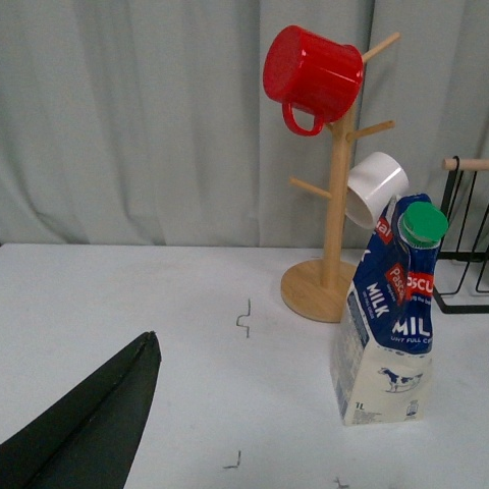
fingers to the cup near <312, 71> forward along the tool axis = 11.9 inches
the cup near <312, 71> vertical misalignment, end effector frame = 1.1 inches up
